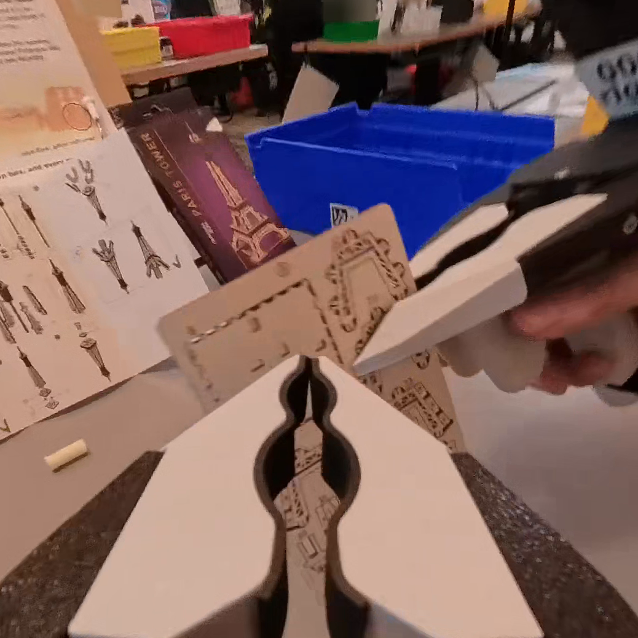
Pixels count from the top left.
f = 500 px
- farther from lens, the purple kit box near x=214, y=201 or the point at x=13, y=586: The purple kit box near x=214, y=201.
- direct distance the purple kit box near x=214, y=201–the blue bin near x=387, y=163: 16.7 cm.
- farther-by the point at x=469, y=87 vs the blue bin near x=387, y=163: 376.3 cm.
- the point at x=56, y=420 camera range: 35.7 cm.
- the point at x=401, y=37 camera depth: 349.2 cm.
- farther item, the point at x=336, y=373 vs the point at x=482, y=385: The point at x=482, y=385.
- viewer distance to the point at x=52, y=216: 40.2 cm.
